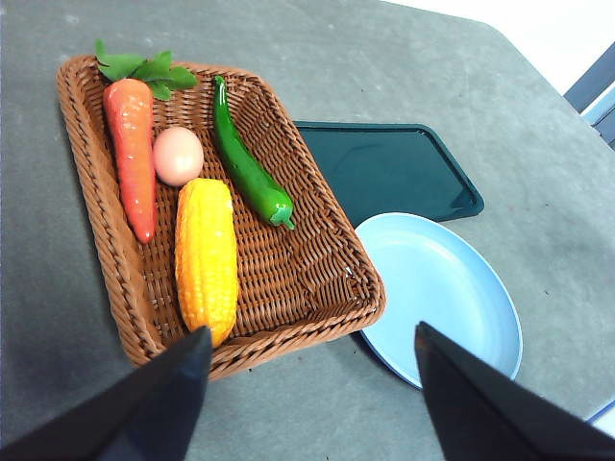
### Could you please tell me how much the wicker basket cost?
I'm sorry, but I can't tell its price from the photo.

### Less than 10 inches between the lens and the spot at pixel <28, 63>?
No

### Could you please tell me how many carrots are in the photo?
Just one carrot.

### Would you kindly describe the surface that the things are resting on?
They are resting on a plain, dark grey surface.

